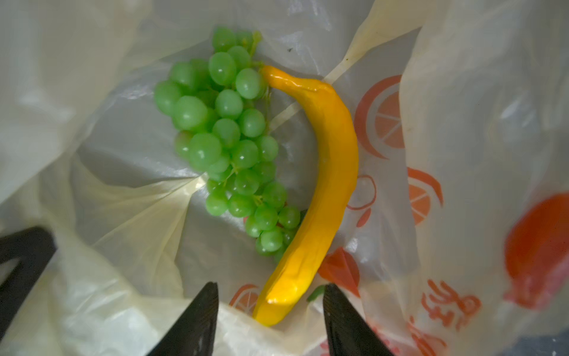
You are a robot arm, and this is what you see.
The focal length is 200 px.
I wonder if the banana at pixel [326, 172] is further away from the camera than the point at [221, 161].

yep

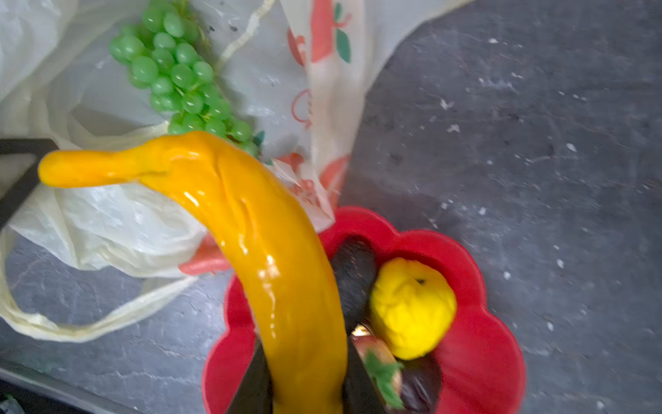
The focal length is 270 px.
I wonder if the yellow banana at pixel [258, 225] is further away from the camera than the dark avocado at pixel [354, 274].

nope

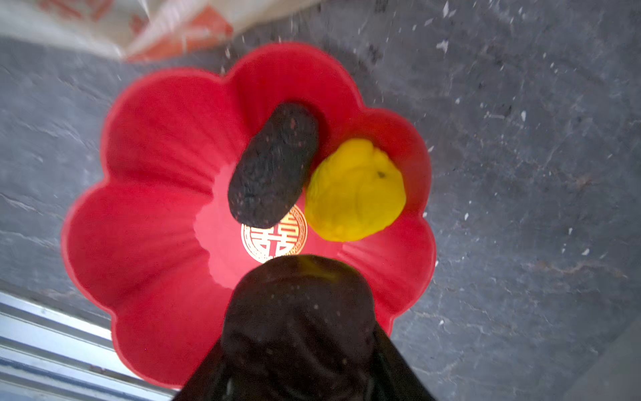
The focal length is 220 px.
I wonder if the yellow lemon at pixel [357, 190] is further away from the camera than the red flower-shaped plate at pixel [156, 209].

nope

